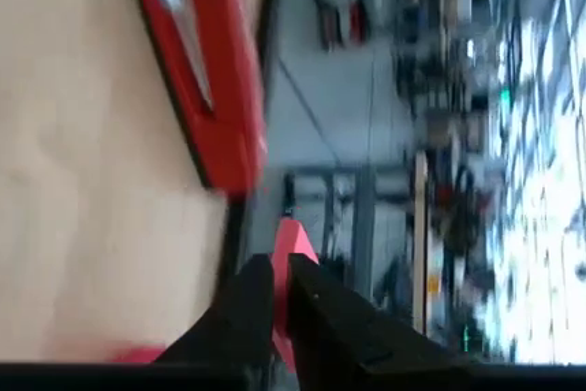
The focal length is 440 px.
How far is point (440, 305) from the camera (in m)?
2.522
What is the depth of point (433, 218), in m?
2.554
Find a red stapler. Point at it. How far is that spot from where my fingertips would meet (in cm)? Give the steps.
Where the fingertips would meet: at (276, 269), depth ≈ 10.9 cm
Red stapler: at (198, 28), depth ≈ 28.0 cm
Forward = object depth − fingertip depth = 28.0 − 10.9 = 17.1 cm
Right of the fingertips ≈ -3.3 cm
Down from the fingertips ≈ -12.4 cm
Straight-line distance = √(forward² + right² + down²) = √(17.1² + (-3.3)² + (-12.4)²) = 21.4 cm
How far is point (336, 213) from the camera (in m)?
2.663
